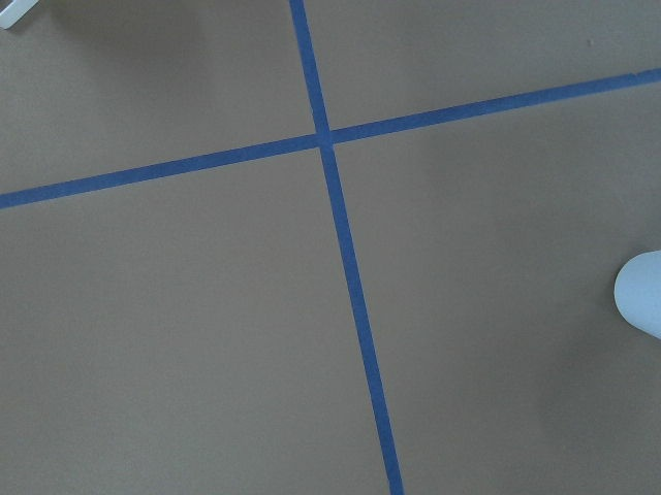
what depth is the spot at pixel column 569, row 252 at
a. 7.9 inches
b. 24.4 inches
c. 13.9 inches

c.

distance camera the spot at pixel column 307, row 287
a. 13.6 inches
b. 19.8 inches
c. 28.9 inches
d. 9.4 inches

a.

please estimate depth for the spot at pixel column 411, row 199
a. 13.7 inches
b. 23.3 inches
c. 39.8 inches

a.

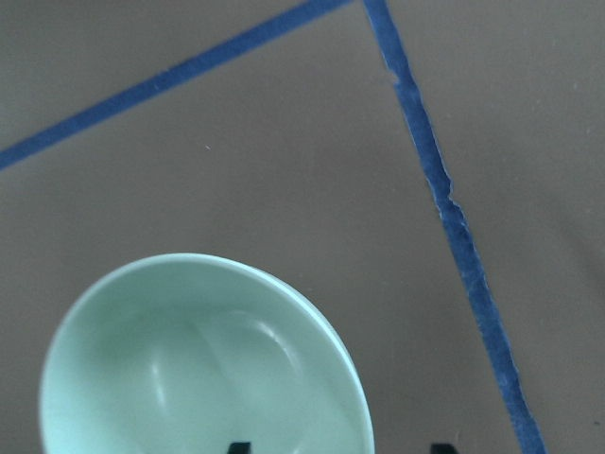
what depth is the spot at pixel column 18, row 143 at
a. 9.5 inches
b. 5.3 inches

a.

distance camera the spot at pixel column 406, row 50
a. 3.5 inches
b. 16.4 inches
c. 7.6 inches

c.

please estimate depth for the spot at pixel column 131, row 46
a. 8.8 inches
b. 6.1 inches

a.

